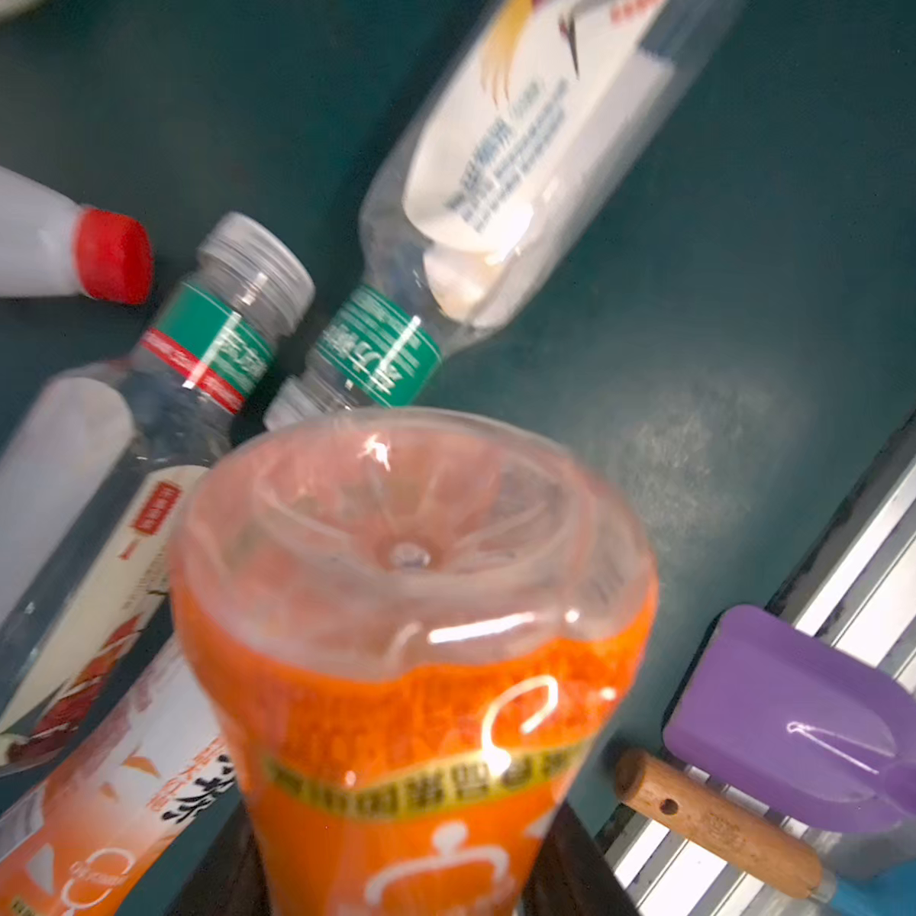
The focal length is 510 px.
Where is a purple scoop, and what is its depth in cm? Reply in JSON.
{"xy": [791, 720], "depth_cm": 20.7}
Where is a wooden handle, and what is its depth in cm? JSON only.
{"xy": [679, 803], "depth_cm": 20.4}
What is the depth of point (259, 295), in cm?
17.6
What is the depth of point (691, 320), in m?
0.208
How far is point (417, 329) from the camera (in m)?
0.162
